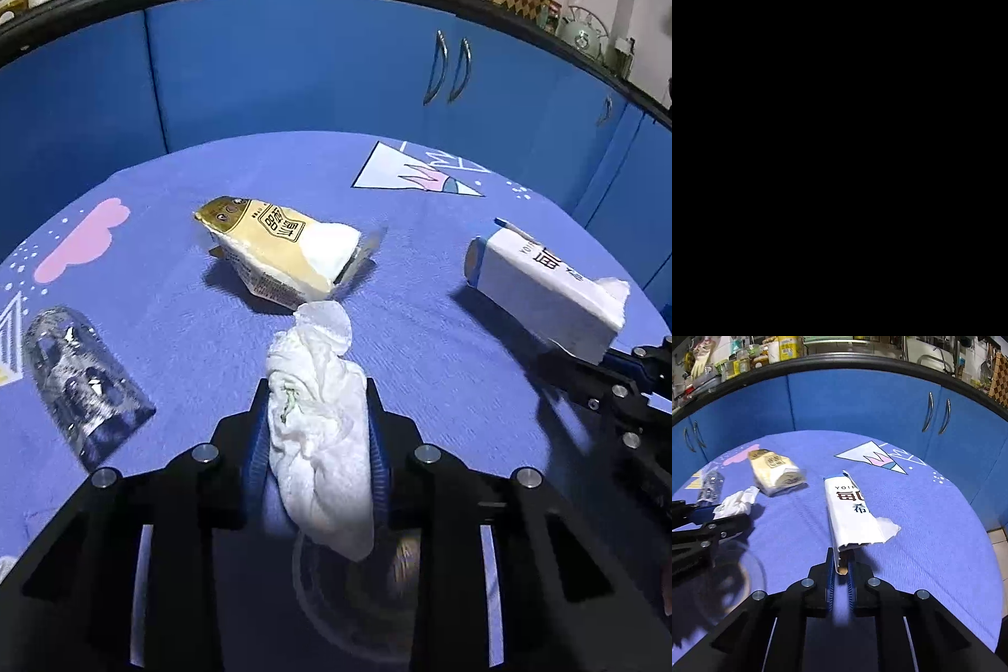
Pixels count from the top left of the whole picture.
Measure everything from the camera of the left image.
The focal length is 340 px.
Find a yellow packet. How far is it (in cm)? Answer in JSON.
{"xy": [279, 255], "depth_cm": 15.4}
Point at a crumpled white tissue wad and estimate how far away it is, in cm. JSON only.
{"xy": [318, 425], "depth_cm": 9.7}
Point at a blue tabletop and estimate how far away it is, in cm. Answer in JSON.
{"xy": [186, 332], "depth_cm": 15.6}
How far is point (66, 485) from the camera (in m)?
0.103
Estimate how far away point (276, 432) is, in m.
0.100
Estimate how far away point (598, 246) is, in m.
0.235
